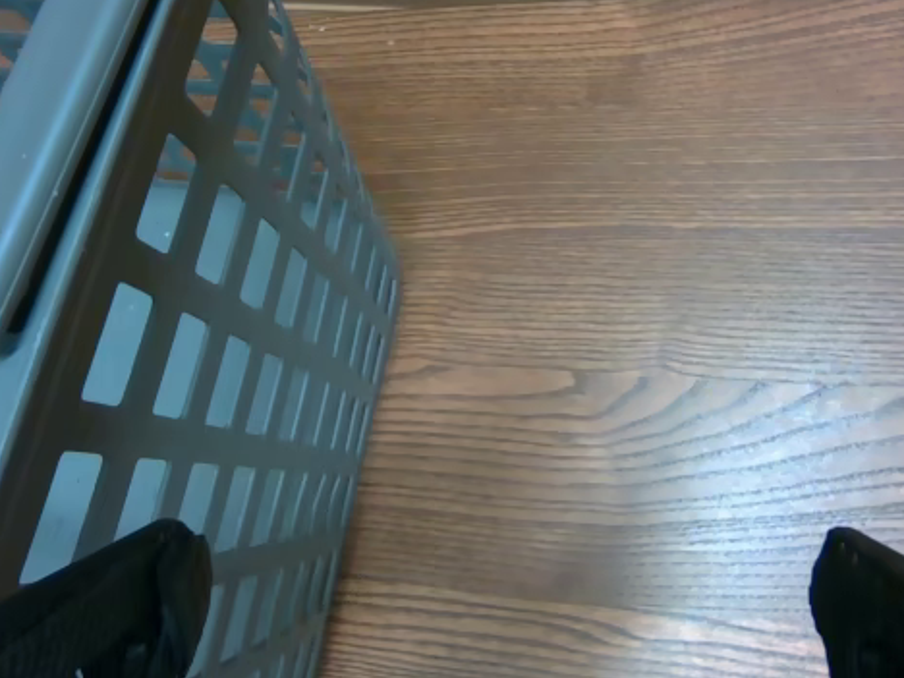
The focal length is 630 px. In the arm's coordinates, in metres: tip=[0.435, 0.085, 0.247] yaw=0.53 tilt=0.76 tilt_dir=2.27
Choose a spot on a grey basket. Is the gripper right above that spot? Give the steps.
Grey basket: pixel (176, 255)
Going straight down, the gripper lands at: (565, 533)
Gap right in the picture ≈ -0.079 m
Gap up in the picture ≈ 0.063 m
Picture right, in the arm's axes = (cos(yaw), sin(yaw)) = (cos(0.53), sin(0.53)) = (0.863, 0.506)
Picture up, in the arm's axes = (-sin(yaw), cos(yaw)) = (-0.506, 0.863)
Move = gap right · picture right + gap up · picture up = -0.079 · (0.863, 0.506) + 0.063 · (-0.506, 0.863) = (-0.100, 0.014) m
Goal = tip + move = (0.435, 0.085) + (-0.100, 0.014) = (0.335, 0.099) m
Length of the move = √((-0.100)² + 0.014²) = 0.101 m
Lined up (within 0.02 m)? 0.101 ≥ 0.02, so no
